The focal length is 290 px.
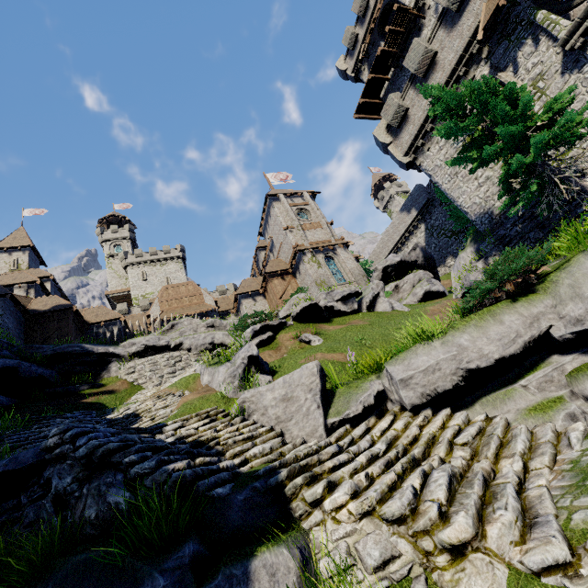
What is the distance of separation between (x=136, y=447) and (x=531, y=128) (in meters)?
16.4

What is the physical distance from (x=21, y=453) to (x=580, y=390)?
10.4m

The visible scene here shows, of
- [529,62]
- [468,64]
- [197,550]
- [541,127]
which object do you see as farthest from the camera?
[468,64]

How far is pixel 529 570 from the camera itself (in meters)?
2.61

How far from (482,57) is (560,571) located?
20.6 m

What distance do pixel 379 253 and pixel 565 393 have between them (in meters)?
39.1

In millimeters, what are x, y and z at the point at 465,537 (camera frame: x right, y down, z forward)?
(1651, 2341, 2832)

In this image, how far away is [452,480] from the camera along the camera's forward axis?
3.89 m

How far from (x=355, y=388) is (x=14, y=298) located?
26.2m

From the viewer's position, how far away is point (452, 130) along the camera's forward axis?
40.5ft

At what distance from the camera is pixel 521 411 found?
5734mm

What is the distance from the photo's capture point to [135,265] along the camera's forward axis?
5566 centimetres

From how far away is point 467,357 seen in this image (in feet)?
19.9

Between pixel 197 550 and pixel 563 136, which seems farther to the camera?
pixel 563 136

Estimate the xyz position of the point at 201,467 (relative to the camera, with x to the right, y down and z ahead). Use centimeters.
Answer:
(-146, 273, 464)

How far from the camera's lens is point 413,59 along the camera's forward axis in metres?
17.6

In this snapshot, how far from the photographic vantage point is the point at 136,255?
55.9m

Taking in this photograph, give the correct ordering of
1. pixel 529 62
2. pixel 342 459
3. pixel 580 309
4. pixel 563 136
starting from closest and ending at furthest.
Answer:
pixel 342 459, pixel 580 309, pixel 563 136, pixel 529 62

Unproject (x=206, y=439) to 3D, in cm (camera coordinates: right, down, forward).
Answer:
(-195, 324, 654)

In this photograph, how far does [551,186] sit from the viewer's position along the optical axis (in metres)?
10.7

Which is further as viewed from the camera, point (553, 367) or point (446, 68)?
point (446, 68)

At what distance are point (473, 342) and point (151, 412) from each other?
9369 mm

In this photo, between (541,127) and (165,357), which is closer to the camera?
(541,127)
